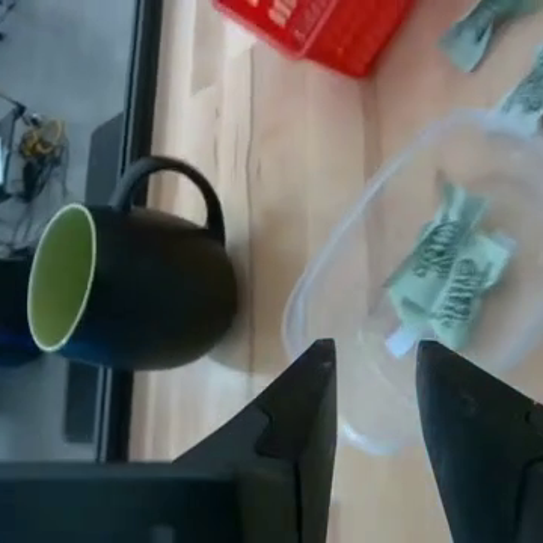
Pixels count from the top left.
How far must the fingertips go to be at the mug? Roughly 0.193 m
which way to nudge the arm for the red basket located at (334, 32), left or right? Left
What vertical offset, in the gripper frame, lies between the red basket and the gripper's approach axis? 0.089 m up
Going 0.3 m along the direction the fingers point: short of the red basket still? No
